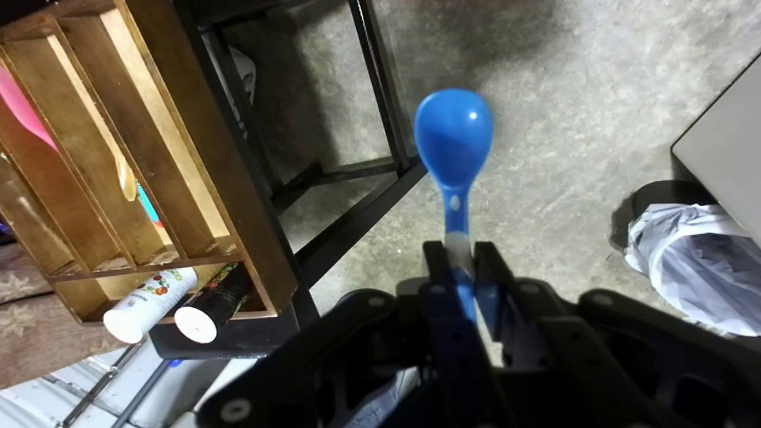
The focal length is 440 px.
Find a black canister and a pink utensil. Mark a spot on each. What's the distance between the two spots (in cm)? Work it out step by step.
Black canister: pixel (217, 302), depth ≈ 40.9 cm
Pink utensil: pixel (24, 109), depth ≈ 41.6 cm
Gap in the image plane ≈ 26.0 cm
Depth gap = 41.6 - 40.9 = 0.7 cm
Distance = √(gap in the image plane² + depth gap²) = √(26.0² + 0.7²) = 26.0 cm
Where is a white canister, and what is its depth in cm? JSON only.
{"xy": [151, 302], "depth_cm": 45.0}
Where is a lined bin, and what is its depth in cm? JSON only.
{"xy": [690, 267], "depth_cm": 84.2}
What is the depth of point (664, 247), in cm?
77.8
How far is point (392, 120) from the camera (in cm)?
82.7
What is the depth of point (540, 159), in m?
1.014
